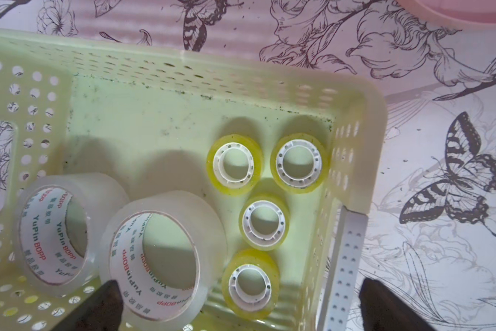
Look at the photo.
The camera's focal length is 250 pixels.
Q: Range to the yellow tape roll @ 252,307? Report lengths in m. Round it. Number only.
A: 0.21
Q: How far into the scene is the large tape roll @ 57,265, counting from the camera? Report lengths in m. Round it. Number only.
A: 0.24
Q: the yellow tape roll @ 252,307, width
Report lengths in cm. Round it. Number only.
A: 5
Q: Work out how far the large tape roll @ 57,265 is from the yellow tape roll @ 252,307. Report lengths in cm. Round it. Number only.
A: 19
